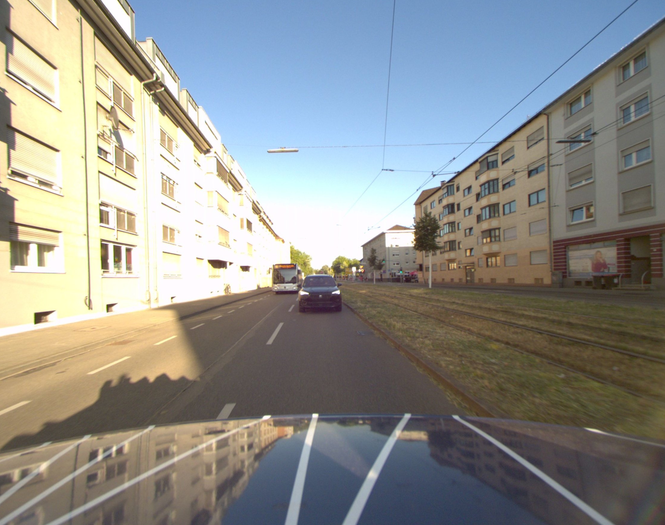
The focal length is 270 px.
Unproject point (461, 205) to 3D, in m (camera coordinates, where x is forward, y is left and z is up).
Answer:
(40.15, -17.90, 7.83)

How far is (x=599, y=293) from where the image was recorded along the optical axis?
1857 centimetres

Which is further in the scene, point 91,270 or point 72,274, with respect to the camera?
point 91,270

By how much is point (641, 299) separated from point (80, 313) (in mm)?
25850

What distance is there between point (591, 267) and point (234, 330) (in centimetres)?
2621

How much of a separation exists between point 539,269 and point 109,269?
32273mm

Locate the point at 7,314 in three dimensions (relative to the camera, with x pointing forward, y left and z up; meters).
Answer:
(6.71, 8.80, -1.40)

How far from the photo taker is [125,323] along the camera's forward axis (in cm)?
928

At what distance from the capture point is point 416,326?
8.08 m

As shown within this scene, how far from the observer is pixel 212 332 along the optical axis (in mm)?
8221

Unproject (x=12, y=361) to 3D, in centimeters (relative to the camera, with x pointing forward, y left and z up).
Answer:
(506, 659, -203)

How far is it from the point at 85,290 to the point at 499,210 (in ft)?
119

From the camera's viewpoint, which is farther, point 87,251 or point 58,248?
point 87,251

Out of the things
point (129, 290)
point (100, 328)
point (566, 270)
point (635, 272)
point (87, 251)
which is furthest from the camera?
point (566, 270)

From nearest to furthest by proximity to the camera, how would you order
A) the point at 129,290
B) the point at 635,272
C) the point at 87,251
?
the point at 87,251
the point at 129,290
the point at 635,272

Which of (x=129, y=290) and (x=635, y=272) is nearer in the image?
(x=129, y=290)

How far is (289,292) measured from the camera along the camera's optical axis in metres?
29.8

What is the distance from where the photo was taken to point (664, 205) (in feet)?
57.3

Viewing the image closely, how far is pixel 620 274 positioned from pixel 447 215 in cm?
2462

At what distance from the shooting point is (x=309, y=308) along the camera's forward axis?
35.9 feet

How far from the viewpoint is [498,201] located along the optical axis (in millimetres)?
31961

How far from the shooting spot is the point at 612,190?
2034 centimetres

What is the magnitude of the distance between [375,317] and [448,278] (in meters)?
38.7
